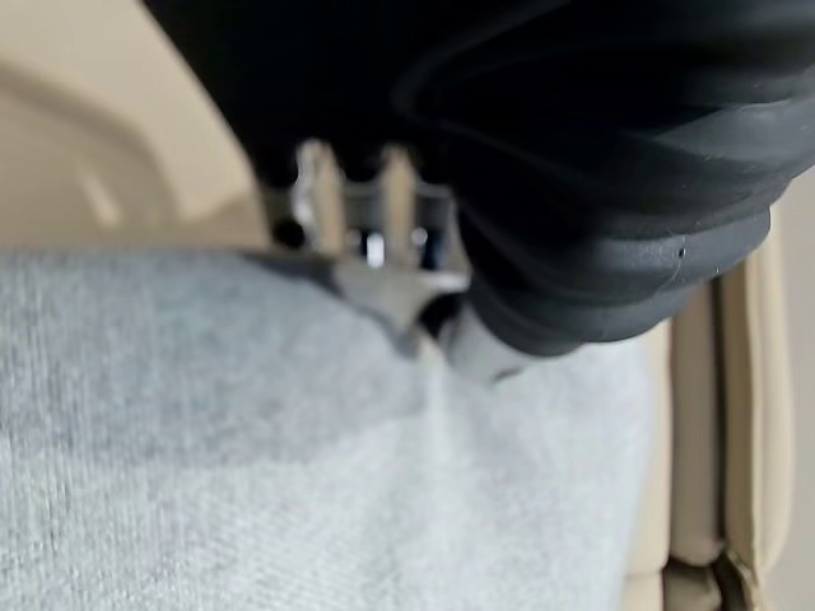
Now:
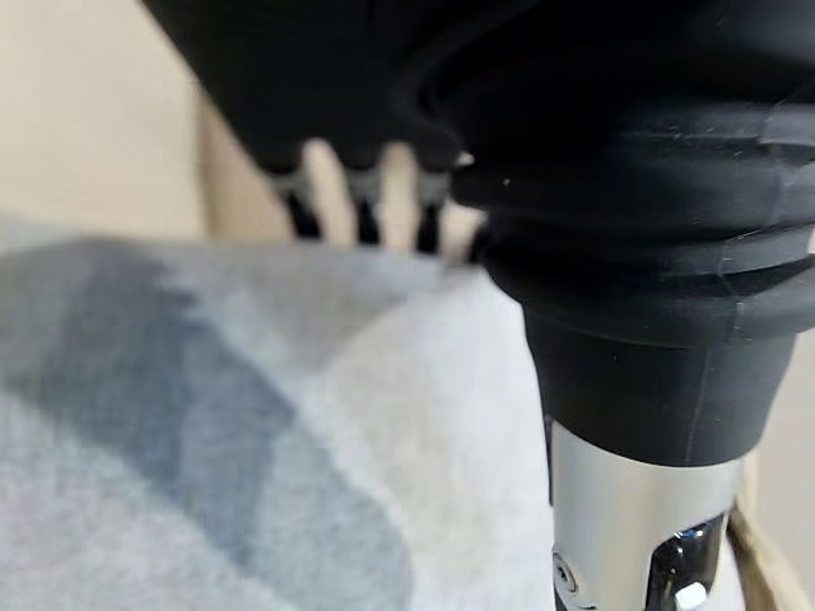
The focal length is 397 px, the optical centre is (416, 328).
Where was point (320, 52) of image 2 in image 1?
on the gripper
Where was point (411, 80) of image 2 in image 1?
on the gripper
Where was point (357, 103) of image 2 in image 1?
on the gripper
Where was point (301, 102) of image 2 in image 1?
on the gripper
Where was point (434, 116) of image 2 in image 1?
on the gripper
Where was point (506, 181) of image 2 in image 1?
on the gripper
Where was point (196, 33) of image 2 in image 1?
on the gripper
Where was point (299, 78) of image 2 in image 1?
on the gripper
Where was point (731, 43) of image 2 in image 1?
on the gripper
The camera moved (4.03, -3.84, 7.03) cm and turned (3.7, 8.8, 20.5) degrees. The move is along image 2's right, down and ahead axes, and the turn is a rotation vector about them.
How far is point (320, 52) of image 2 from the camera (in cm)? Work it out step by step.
Same point in image 1: it moves with the camera, so can't triangulate
Estimated depth: about 6.7 cm
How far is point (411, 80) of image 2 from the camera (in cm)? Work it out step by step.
Same point in image 1: it moves with the camera, so can't triangulate
Estimated depth: about 6.2 cm
